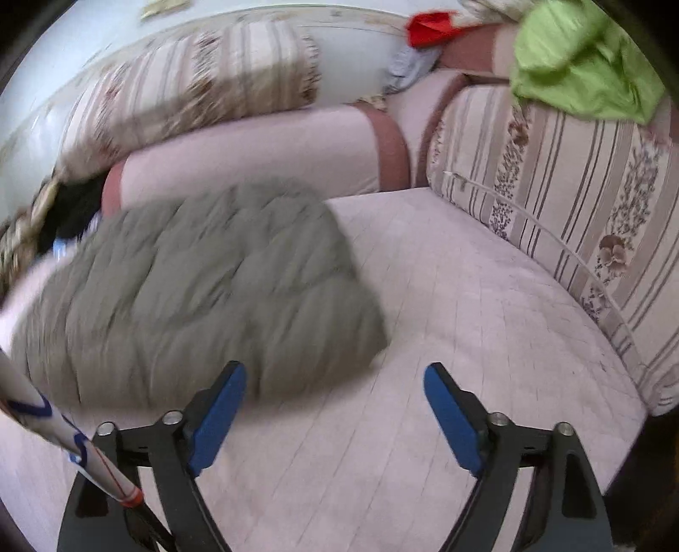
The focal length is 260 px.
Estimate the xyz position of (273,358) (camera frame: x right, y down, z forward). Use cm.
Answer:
(-4.5, 4.7, 18.2)

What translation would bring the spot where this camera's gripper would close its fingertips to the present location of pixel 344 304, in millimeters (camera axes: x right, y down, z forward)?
(6, -28, 74)

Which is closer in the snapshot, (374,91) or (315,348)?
(315,348)

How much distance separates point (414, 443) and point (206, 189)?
1.920ft

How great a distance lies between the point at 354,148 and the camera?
1.804 ft

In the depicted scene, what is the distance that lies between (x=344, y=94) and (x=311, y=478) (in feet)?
3.06

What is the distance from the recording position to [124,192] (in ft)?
1.43

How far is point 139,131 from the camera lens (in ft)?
1.34

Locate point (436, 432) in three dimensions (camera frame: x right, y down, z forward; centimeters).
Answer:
(8.6, 12.0, 19.1)

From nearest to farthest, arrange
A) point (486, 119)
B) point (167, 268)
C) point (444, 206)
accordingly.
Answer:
point (167, 268), point (486, 119), point (444, 206)

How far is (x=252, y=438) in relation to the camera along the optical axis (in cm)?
19.3

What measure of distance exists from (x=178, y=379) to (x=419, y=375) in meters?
0.21

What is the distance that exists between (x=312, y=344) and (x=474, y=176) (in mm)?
514

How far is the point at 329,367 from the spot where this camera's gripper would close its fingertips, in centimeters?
7.4

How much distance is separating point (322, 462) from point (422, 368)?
130 millimetres

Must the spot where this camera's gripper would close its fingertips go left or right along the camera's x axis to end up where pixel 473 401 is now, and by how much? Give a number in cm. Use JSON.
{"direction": "right", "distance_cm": 4.8}

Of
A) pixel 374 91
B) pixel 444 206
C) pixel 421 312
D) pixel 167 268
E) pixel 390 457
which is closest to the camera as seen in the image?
pixel 390 457

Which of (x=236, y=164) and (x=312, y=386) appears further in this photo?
(x=236, y=164)

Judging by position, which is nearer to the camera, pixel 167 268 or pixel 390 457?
pixel 390 457

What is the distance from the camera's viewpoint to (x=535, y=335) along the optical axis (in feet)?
0.84

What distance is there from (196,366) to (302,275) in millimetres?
109

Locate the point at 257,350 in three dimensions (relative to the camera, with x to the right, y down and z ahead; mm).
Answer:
(-56, 41, 179)

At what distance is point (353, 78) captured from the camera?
2.089 ft

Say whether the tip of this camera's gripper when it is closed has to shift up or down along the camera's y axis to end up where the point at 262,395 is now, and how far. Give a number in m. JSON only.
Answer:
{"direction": "down", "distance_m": 0.044}

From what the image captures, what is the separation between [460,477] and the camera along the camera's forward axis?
15.6 cm

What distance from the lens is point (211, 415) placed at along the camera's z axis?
73 millimetres

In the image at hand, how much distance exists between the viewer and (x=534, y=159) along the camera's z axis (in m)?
0.32
